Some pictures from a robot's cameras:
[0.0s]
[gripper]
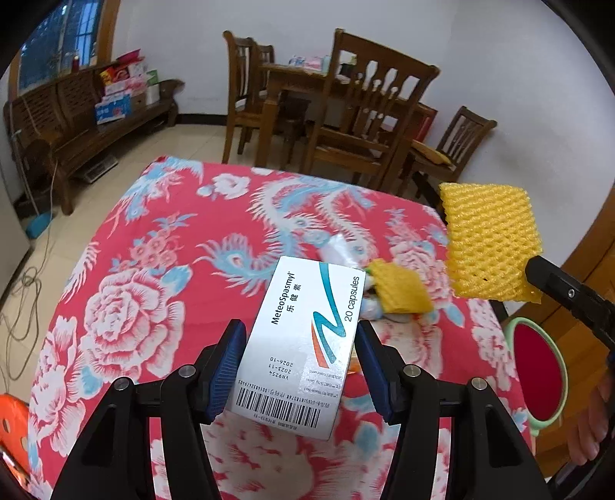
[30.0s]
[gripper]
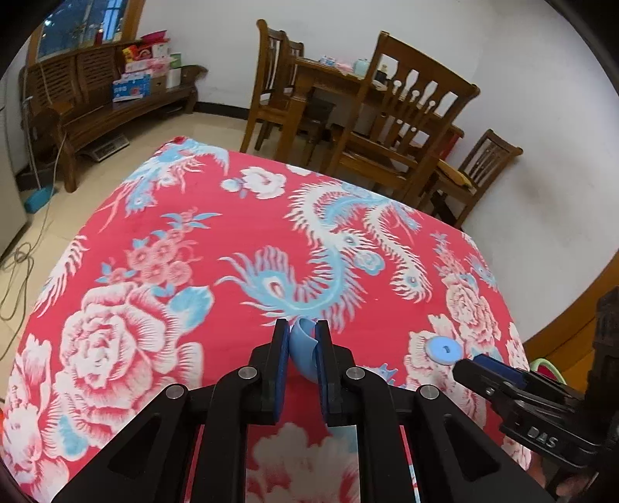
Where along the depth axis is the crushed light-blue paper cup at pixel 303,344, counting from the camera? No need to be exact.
approximately 11 cm
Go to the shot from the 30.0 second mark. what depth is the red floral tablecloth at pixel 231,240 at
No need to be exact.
approximately 20 cm
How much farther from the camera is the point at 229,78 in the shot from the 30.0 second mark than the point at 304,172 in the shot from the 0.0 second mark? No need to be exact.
70 cm
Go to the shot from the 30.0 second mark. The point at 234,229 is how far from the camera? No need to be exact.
approximately 21 cm
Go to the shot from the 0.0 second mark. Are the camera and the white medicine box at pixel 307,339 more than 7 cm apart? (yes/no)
yes
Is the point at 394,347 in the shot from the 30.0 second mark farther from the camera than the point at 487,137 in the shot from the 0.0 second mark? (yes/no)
no
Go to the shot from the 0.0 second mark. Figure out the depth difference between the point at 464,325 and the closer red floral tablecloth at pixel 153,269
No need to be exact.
approximately 4 cm
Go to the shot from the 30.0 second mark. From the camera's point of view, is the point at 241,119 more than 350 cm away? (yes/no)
no
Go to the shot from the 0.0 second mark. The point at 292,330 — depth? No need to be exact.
approximately 11 cm
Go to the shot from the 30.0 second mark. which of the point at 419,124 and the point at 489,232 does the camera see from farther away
the point at 489,232
